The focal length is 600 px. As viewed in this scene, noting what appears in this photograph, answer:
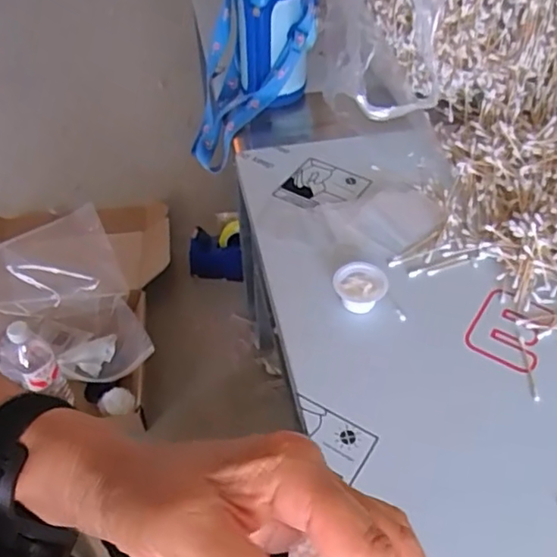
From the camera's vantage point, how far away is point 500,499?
1.599ft

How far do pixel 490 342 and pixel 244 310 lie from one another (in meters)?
0.685

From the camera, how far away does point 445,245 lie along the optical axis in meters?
0.676

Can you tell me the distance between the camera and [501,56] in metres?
0.768

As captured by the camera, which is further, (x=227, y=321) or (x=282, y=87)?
(x=227, y=321)

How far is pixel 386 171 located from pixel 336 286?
8.88 inches

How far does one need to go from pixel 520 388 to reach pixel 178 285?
0.851 meters

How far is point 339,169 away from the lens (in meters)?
0.773

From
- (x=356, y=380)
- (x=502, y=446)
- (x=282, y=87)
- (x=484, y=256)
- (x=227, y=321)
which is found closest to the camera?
(x=502, y=446)

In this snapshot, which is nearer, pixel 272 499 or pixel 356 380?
pixel 272 499

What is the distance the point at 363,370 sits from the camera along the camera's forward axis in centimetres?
57.7

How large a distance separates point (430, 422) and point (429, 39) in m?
0.438

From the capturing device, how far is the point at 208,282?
1248 mm

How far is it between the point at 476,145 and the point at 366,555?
2.129 ft

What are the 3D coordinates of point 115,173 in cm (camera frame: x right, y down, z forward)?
(-42.6, -27.2, 158.6)

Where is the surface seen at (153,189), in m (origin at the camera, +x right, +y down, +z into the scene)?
(-0.307, -0.216, 1.486)

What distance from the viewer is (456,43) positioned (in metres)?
0.768

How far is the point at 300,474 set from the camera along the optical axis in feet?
0.689

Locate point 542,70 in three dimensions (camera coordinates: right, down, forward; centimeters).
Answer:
(34.2, -26.8, 79.3)

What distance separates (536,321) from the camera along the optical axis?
1.971 ft

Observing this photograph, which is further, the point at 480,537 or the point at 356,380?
the point at 356,380

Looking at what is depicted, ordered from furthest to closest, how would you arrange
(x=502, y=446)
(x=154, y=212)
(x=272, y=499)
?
(x=154, y=212) → (x=502, y=446) → (x=272, y=499)

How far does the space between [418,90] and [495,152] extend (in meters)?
0.148
